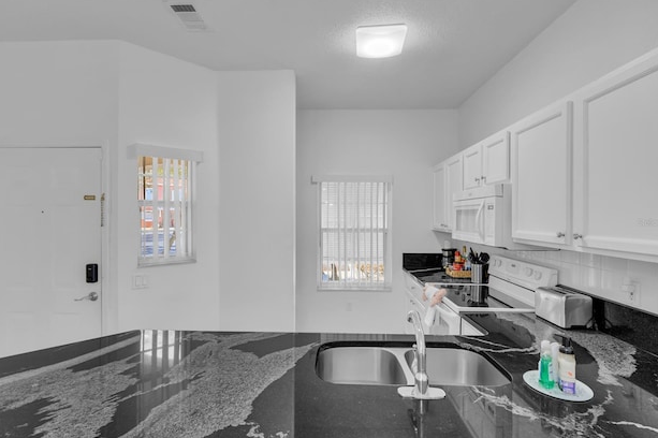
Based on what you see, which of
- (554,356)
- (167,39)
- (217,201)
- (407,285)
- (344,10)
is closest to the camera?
(554,356)

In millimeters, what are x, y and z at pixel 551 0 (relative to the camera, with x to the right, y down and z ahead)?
(1325, -1302, 1985)

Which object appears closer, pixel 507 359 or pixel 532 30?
pixel 507 359

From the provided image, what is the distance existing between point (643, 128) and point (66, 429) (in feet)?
6.56

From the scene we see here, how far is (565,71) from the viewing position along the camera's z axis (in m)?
2.09

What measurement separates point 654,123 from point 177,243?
3.00 meters

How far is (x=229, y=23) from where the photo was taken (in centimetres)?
229

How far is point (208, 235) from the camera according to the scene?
9.71 feet

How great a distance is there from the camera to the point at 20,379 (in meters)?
1.13

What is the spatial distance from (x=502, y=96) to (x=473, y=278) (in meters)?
1.64

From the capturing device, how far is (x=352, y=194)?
13.4 ft

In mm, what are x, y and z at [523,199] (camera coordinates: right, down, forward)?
(1135, -115, 1935)

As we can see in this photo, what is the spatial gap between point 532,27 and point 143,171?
305cm

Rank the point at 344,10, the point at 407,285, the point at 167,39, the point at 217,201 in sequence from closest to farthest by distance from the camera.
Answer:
the point at 344,10 < the point at 167,39 < the point at 217,201 < the point at 407,285

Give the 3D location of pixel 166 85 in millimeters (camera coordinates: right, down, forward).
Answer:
(-1329, -1095, 2761)

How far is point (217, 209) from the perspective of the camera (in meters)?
2.99

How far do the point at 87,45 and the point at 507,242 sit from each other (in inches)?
131

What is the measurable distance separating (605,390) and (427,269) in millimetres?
2727

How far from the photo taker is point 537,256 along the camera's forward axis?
2385mm

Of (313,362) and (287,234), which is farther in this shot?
(287,234)

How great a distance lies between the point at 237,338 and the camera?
5.05ft

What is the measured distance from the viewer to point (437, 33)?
7.76ft

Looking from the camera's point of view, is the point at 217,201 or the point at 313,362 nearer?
the point at 313,362
